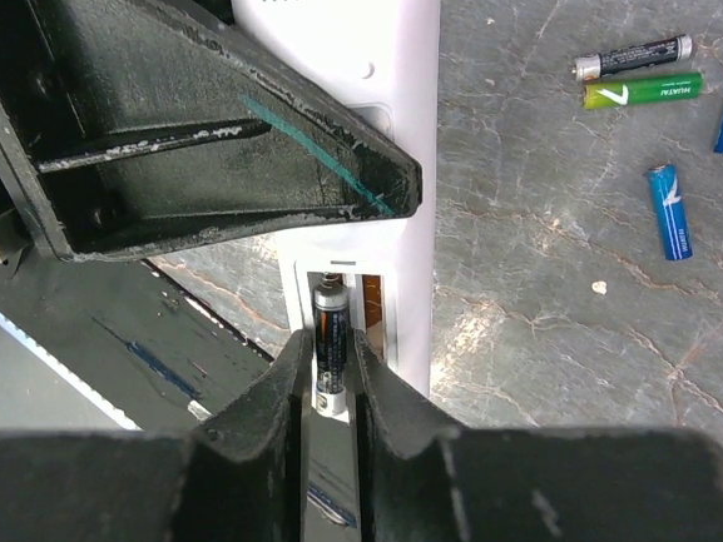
Measured only along the gripper's pointing direction, how far away from the fingertips is the green battery at column 667, row 88?
Options: 20.6 inches | 12.1 inches | 7.1 inches | 4.2 inches
4.2 inches
Forward distance along the tool axis, fingertips to the blue battery at column 664, row 182?
Options: 6.8 inches | 3.3 inches | 4.7 inches | 2.3 inches
3.3 inches
The gripper tips — how far from the small dark battery at column 330, row 297?
Options: 1.9 inches | 0.8 inches | 1.2 inches | 3.1 inches
0.8 inches
Is the blue battery at column 664, row 182 found on the right side of the jaws from the camera's view?
Options: Yes | No
Yes
Say whether the arm needs to shift left or right to align with the green battery at column 667, row 88.
Options: left | right
right
